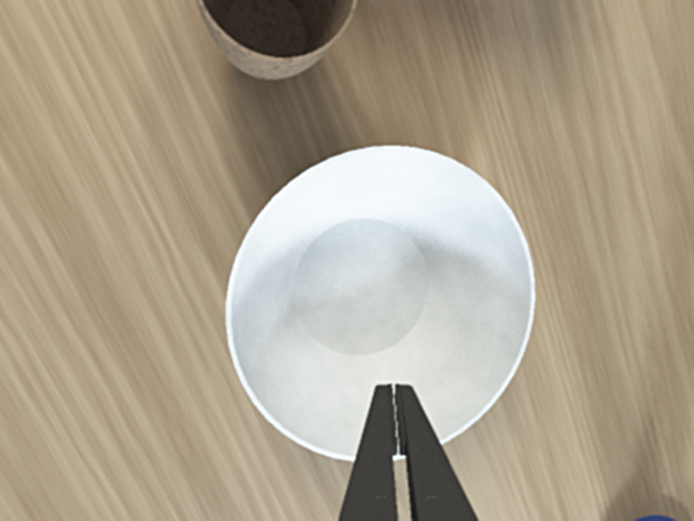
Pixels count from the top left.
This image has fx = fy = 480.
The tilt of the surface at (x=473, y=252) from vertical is 36°.
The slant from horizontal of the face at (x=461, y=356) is 56°.
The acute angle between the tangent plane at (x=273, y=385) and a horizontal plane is 63°.
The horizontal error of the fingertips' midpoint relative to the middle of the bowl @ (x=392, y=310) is 0.8 inches.
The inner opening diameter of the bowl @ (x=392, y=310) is 5.3 inches.
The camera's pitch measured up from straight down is 15°.
